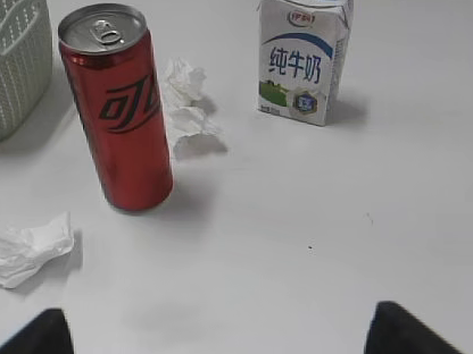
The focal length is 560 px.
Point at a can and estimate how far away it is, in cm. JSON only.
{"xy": [105, 40], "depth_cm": 33.0}
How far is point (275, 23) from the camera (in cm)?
44.1
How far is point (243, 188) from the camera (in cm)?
44.8
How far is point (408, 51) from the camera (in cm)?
55.6
